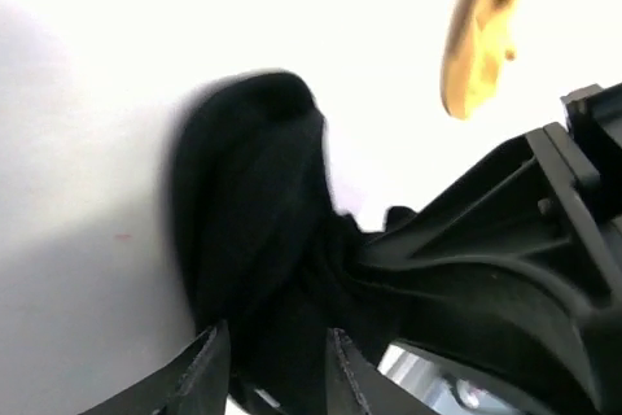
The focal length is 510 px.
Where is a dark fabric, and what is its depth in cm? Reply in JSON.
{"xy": [266, 248], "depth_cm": 16.1}
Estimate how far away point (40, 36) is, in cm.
10.3
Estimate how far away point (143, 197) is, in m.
0.13
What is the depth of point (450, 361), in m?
0.16
